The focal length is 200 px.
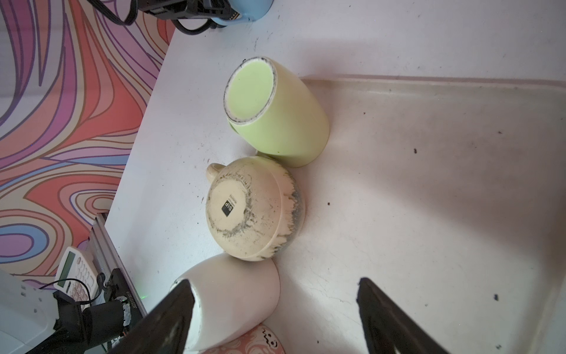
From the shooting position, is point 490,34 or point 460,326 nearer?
point 460,326

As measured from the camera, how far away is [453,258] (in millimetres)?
160

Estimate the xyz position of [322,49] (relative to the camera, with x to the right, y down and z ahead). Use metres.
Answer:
(0.067, -0.156, 0.259)

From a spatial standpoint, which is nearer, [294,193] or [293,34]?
[294,193]

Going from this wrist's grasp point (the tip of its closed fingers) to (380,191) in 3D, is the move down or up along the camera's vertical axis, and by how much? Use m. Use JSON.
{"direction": "up", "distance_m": 0.036}

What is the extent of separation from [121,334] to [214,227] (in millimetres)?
382

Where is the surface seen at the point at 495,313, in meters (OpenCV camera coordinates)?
(0.163, 0.093, 0.144)

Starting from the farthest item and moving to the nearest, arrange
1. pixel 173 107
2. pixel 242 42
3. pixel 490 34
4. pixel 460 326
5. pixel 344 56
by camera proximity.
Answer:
pixel 173 107 → pixel 242 42 → pixel 344 56 → pixel 490 34 → pixel 460 326

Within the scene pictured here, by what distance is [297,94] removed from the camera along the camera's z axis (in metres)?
0.170

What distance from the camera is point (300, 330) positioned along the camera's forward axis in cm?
21.5

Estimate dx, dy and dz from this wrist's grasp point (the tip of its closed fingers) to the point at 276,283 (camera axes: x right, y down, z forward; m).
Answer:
(0.006, 0.067, 0.136)

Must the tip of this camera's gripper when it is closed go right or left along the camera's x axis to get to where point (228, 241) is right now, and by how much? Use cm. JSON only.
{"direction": "left", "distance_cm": 3.7}

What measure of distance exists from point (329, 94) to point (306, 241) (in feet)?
0.543

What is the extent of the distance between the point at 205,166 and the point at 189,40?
0.980 ft

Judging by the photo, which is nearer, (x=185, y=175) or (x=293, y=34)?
(x=293, y=34)

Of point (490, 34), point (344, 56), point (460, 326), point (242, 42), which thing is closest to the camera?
point (460, 326)

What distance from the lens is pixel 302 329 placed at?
214 millimetres

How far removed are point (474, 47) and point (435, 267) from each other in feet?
0.605

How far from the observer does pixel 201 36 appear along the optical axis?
42.4cm

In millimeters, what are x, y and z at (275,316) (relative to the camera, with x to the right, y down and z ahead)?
(5, 155, 233)

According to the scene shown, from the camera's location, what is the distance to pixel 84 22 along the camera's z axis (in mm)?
427

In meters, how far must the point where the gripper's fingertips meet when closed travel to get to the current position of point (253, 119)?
0.114

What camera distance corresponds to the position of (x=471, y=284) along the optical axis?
152 mm

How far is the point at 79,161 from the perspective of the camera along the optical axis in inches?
19.79

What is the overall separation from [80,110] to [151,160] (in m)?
0.216

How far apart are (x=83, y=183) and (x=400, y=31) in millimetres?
727

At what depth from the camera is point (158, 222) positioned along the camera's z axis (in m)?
0.400
